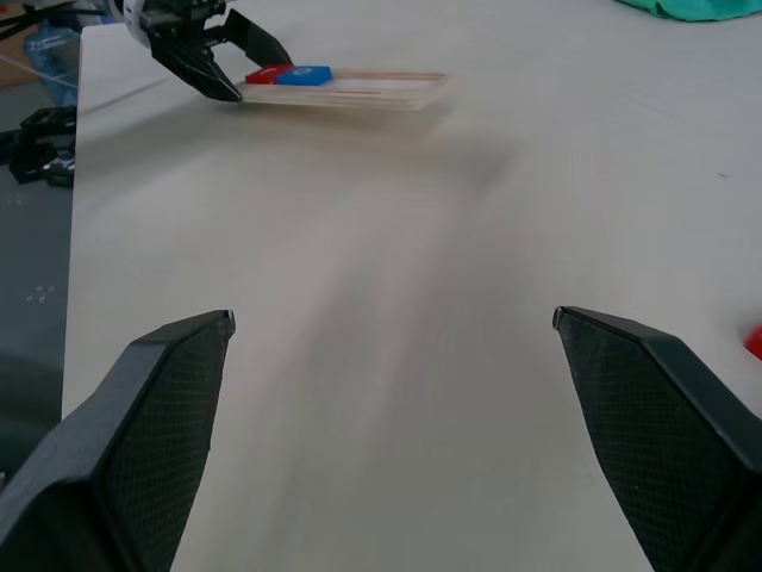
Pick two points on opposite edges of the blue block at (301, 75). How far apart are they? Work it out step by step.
Physical size ≈ 4.5 cm
Edges: (278, 75), (331, 75)
Size in pixels = 331 - 278 = 53 px
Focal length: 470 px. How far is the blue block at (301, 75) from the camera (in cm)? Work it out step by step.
Depth = focal length × physical size / size in pixels = 470 × 4.5 / 53 = 39.9 cm
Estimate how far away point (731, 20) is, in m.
0.449
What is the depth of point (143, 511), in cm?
6.2
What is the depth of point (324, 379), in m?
0.196
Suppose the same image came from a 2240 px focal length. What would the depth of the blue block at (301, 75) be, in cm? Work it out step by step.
Depth = focal length × physical size / size in pixels = 2240 × 4.5 / 53 = 190.2 cm
